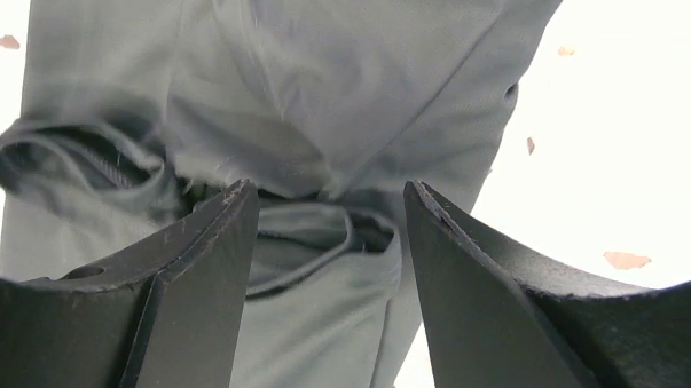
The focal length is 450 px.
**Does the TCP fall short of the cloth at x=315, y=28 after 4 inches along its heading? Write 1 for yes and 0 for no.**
0

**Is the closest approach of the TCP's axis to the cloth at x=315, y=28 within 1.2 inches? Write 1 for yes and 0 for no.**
1

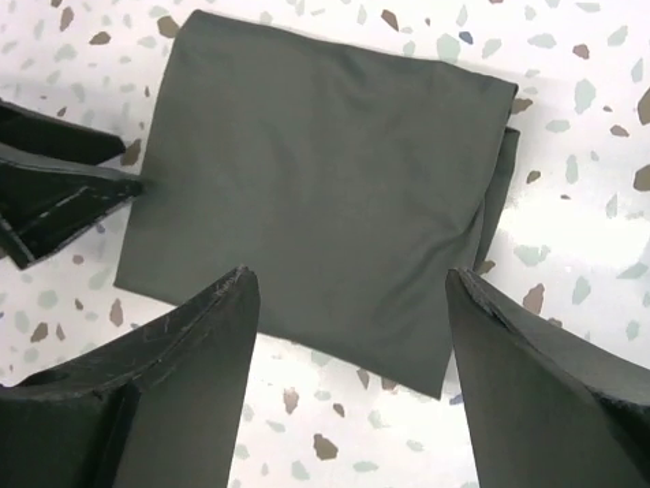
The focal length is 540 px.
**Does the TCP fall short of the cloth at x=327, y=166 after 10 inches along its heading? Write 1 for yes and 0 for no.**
0

